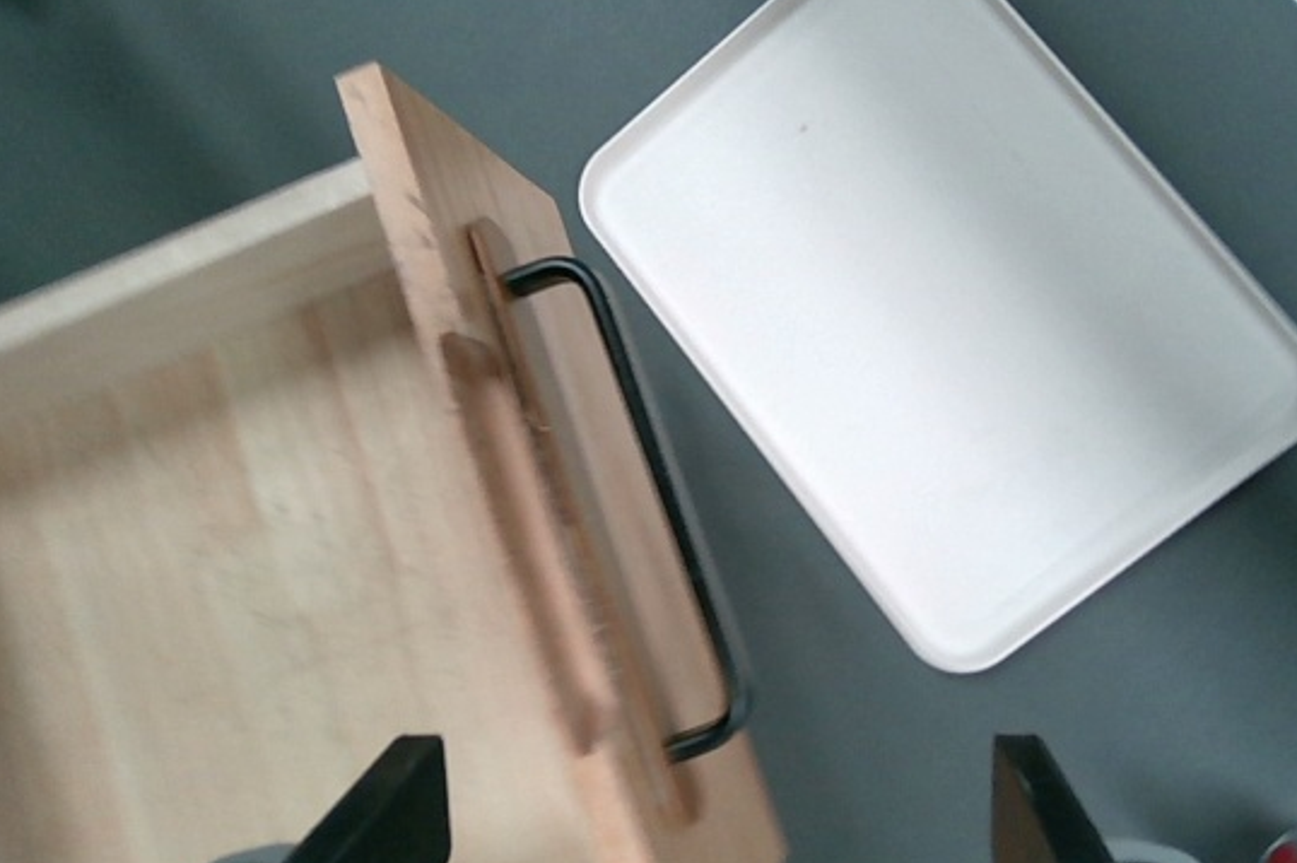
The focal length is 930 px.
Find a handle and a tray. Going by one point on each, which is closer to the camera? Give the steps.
Handle: at (533, 276), depth ≈ 29.7 cm
Tray: at (1001, 360), depth ≈ 53.7 cm
Compare the depths: 29.7 < 53.7
Answer: handle
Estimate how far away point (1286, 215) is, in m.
0.512
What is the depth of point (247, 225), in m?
0.331
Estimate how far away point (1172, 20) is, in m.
0.523
